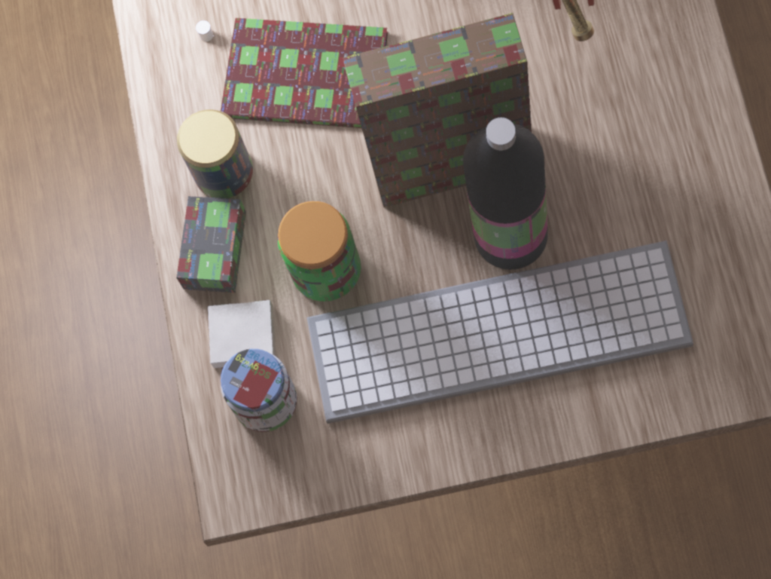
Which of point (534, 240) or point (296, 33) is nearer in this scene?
point (534, 240)

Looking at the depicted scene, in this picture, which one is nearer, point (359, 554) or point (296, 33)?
point (296, 33)

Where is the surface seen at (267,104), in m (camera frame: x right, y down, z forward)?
(-0.145, -0.228, 2.312)

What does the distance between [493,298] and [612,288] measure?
5.49 inches

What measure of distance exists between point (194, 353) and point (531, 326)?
0.402 m

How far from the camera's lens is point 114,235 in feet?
10.138

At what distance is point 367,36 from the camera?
91.67 inches

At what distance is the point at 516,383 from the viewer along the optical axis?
2176mm

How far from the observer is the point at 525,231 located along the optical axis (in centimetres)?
211.2

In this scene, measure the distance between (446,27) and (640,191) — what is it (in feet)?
1.063

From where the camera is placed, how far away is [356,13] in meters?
2.353

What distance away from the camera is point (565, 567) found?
9.326ft

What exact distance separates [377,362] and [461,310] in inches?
4.57

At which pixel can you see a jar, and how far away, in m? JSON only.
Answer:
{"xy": [319, 251], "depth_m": 2.121}

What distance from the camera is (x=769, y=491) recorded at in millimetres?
2849

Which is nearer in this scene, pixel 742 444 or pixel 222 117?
pixel 222 117

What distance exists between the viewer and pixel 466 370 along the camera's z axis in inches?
85.53

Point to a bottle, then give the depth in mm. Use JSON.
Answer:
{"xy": [507, 194], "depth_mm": 2001}

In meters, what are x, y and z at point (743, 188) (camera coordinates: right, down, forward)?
(0.426, -0.120, 2.229)
